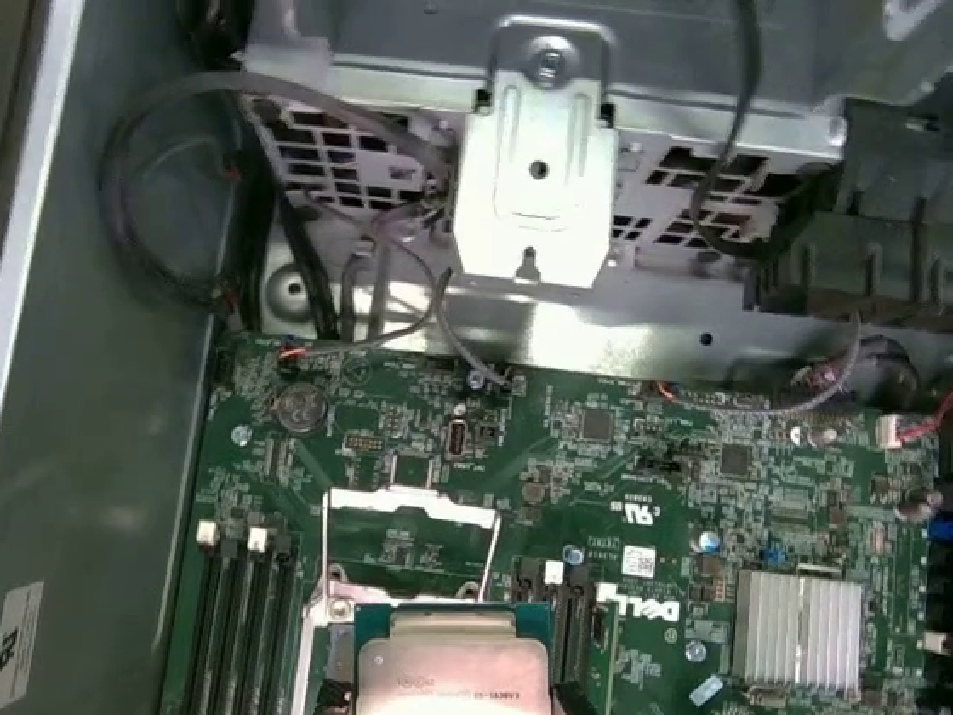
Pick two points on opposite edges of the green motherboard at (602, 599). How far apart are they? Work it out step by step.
Actual size: about 30.1 cm
Edges: (182, 553), (921, 635)
Size in pixels = sqrt((921 - 182)^2 + (635 - 553)^2) = 744 px
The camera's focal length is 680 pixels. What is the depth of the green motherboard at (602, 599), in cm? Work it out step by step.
Distance = focal length * actual size / size in pixels = 680 * 30.1 / 744 = 27.5 cm
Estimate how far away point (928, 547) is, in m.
0.271
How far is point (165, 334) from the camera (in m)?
0.239
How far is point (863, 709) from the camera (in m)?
0.264
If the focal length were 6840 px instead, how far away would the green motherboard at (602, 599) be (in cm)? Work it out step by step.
Distance = focal length * actual size / size in pixels = 6840 * 30.1 / 744 = 276.7 cm
